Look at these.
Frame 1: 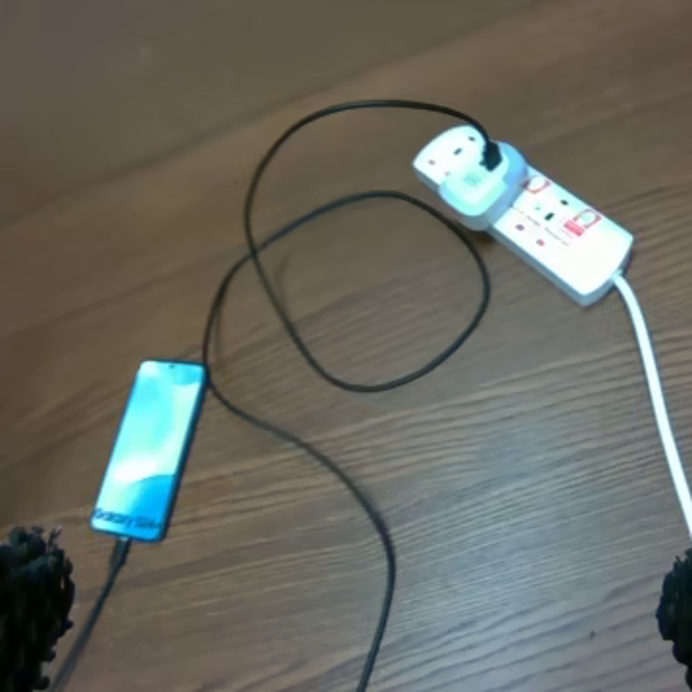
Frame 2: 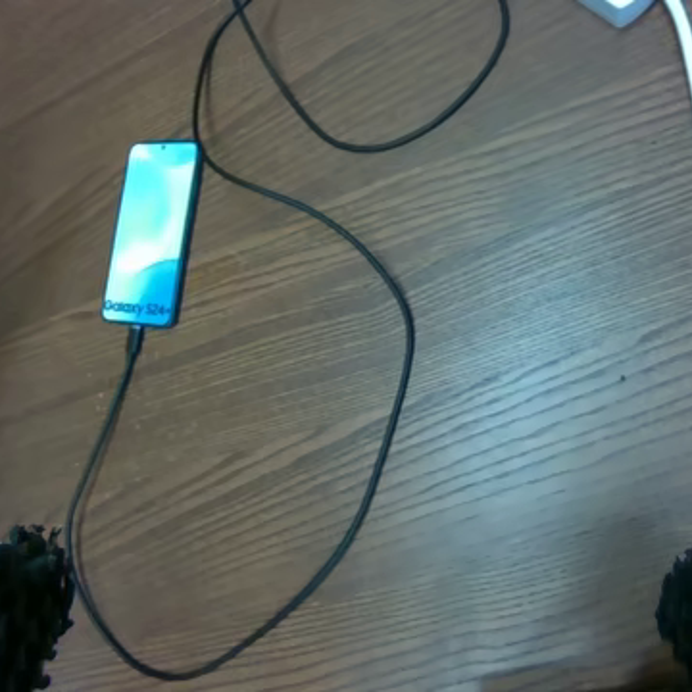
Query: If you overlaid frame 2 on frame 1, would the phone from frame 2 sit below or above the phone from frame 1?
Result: above
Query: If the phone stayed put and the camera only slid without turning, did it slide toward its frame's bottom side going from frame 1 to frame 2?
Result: yes
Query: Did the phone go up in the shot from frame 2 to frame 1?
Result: no
